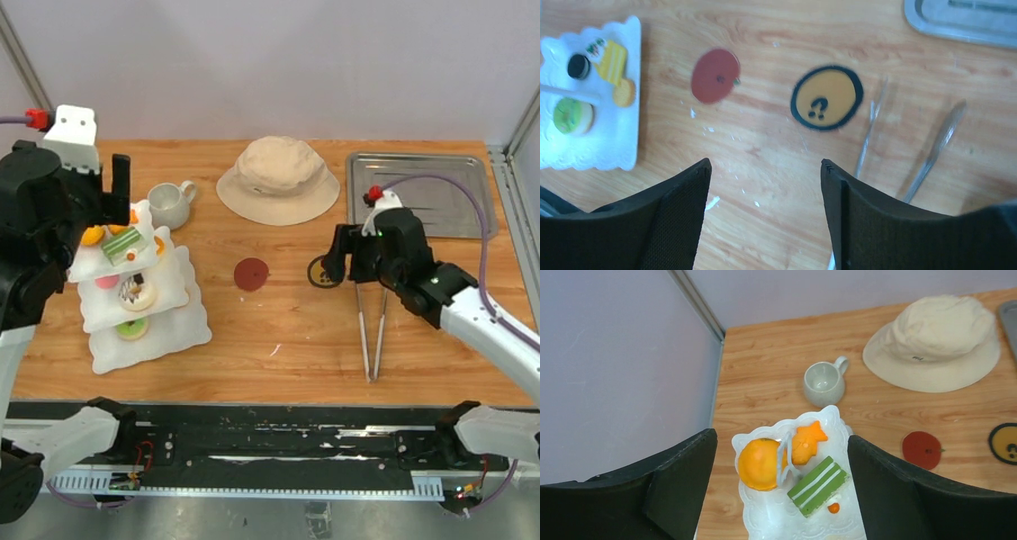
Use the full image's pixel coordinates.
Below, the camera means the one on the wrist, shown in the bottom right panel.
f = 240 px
With respect to the fingers, the orange star pastry at [805, 441] is located on the right.
To be level with the orange star pastry at [805, 441], the gripper must still advance 0.076 m.
In this image, the round orange pastry at [759, 464] sits on the gripper's left.
The green striped cake at [818, 485] lies roughly 0.130 m from the fingertips.
